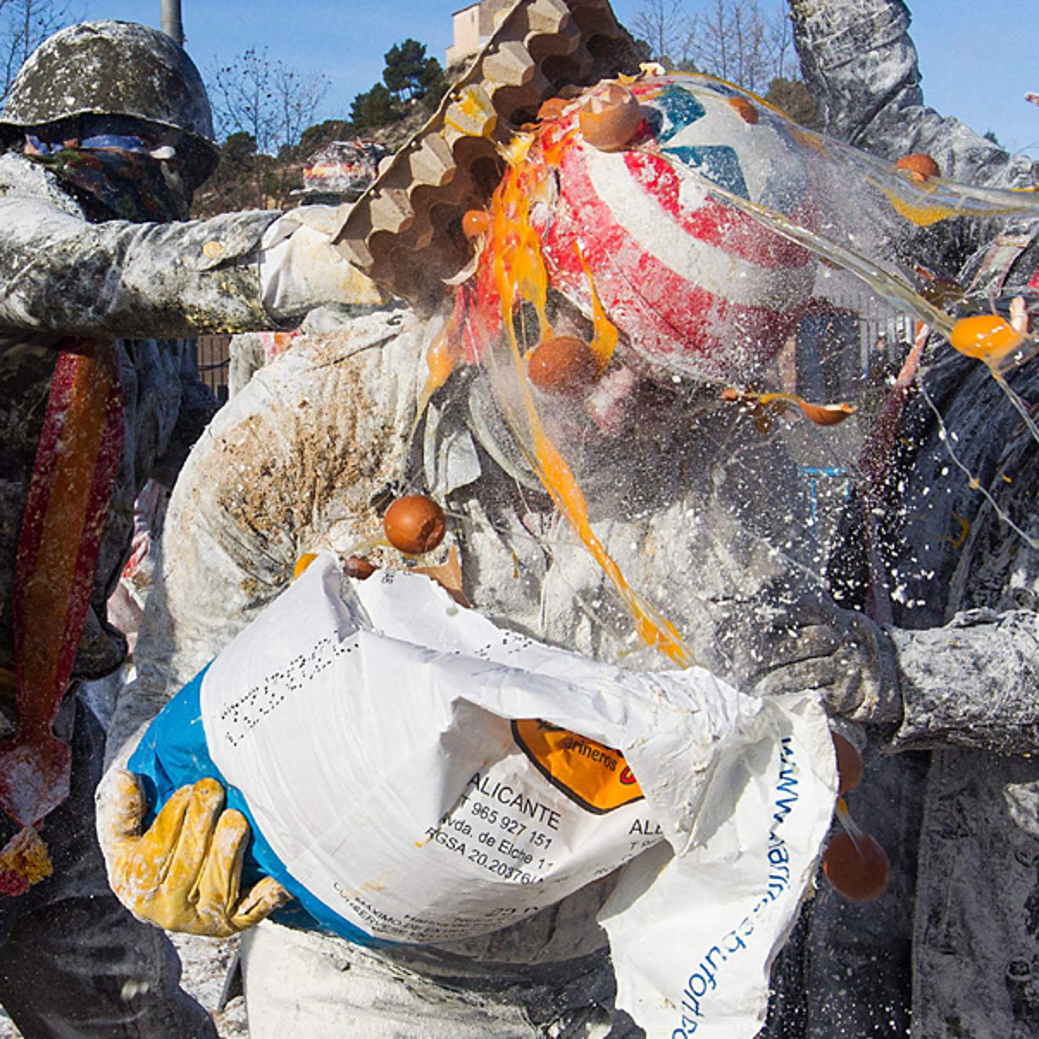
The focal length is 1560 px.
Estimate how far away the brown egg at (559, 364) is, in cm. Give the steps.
Edges: (527, 364), (599, 364)
Real span ≈ 7.7 cm
Span in the image = 599 − 527 = 72 px
Distance = focal length × real span / span in the image = 1560 × 7.7 / 72 = 166.8 cm
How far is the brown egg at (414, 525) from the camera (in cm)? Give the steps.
Edges: (382, 525), (446, 525)
Real span ≈ 7.5 cm
Span in the image = 446 − 382 = 64 px
Distance = focal length × real span / span in the image = 1560 × 7.5 / 64 = 182.8 cm
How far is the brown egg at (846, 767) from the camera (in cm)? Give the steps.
Edges: (834, 730), (841, 797)
Real span ≈ 6.9 cm
Span in the image = √((841 − 834)² + (797 − 730)²) = 67 px
Distance = focal length × real span / span in the image = 1560 × 6.9 / 67 = 160.7 cm
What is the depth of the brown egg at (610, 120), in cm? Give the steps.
Edges: (610, 81), (610, 151)
Real span ≈ 7.4 cm
Span in the image = 151 − 81 = 70 px
Distance = focal length × real span / span in the image = 1560 × 7.4 / 70 = 164.9 cm
